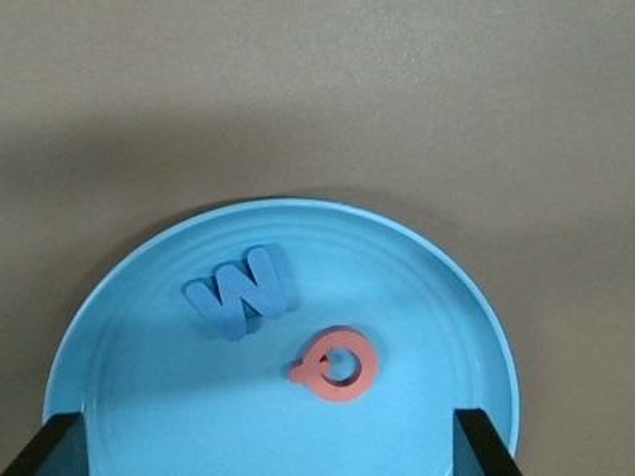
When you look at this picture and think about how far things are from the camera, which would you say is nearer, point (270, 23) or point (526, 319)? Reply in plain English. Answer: Of point (270, 23) and point (526, 319), the shallower in depth is point (270, 23).
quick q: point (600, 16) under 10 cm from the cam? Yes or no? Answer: No
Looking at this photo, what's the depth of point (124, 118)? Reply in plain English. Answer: From the lens, point (124, 118) is about 25.3 cm away.
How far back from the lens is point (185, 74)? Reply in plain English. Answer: The distance between the lens and point (185, 74) is 25.1 cm.
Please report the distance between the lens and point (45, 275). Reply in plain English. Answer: The scene depth at point (45, 275) is 26.4 cm.
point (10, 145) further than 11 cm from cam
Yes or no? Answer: Yes
